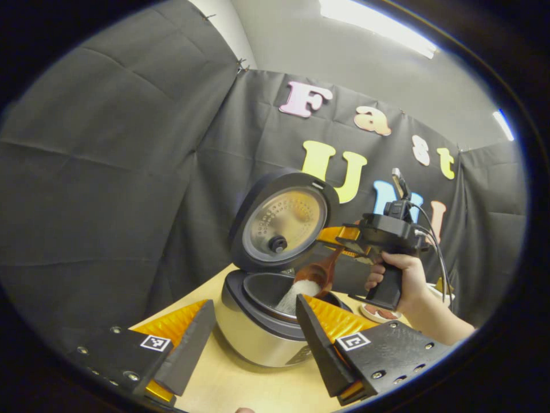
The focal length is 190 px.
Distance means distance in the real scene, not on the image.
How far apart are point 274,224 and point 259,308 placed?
20.7 centimetres

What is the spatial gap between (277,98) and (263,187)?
97.5 centimetres

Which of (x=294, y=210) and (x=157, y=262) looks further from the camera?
(x=157, y=262)

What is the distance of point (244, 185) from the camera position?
859 millimetres

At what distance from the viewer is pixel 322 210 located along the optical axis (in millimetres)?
434

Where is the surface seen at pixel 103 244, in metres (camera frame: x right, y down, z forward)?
(-0.558, 0.140, 0.393)

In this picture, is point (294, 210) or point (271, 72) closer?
point (294, 210)

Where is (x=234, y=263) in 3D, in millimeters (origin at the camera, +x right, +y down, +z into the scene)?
(-84, 137, 365)

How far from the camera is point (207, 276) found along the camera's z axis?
80.0 cm

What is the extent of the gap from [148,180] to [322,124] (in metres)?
0.958

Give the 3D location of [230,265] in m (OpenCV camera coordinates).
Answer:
(-0.203, 0.316, 0.797)

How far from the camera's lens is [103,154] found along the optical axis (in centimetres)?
36.2

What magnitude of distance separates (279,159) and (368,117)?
0.696 m

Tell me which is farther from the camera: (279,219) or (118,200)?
(118,200)

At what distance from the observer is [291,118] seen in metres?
0.949

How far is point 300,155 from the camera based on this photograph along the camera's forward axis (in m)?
0.915

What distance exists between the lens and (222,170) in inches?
33.22

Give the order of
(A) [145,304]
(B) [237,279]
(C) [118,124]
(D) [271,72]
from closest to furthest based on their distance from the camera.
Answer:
(B) [237,279] < (C) [118,124] < (A) [145,304] < (D) [271,72]

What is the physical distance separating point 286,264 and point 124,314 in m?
0.708

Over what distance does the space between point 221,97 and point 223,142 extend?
1.259 feet

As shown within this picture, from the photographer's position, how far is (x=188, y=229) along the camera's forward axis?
79.3cm

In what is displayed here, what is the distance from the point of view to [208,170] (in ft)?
2.746

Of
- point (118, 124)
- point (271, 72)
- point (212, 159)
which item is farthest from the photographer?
point (271, 72)
